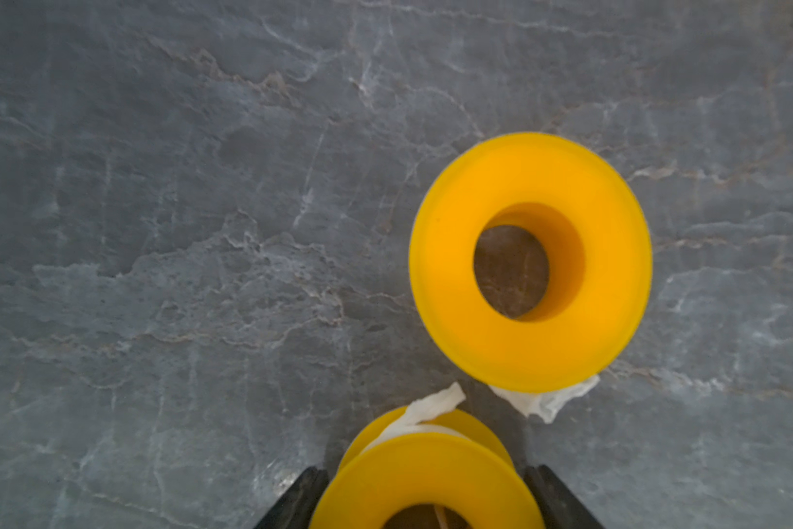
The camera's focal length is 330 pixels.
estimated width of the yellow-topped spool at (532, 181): 58 millimetres.
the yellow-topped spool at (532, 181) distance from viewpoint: 79 millimetres.
